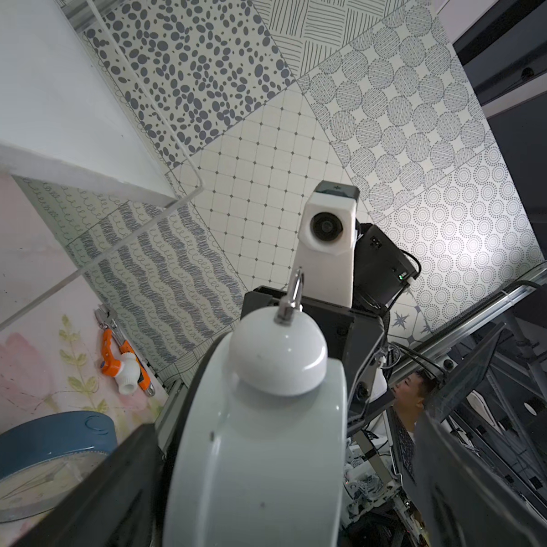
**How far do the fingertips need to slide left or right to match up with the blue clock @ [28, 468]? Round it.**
left 23 cm

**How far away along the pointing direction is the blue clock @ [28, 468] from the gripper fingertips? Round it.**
10 cm

